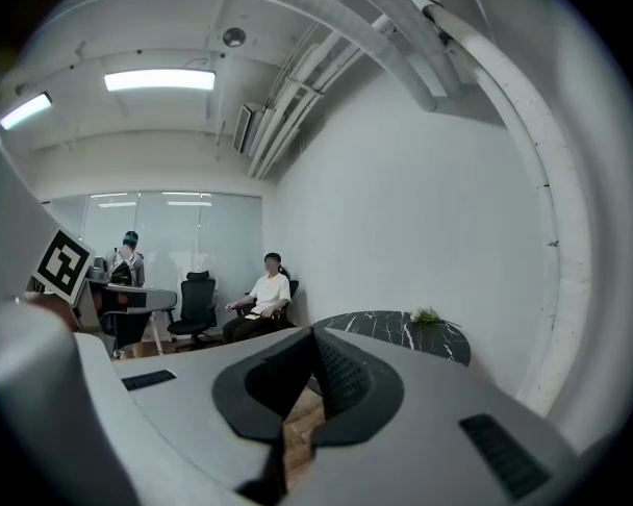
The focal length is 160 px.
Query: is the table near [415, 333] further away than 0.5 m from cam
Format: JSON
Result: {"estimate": true}
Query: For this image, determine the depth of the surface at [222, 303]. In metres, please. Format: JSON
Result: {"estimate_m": 2.36}
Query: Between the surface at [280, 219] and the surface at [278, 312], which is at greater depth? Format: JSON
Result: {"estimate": "surface at [280, 219]"}
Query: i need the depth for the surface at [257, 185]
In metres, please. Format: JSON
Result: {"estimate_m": 2.81}
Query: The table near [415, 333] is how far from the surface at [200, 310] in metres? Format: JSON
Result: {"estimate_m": 2.50}
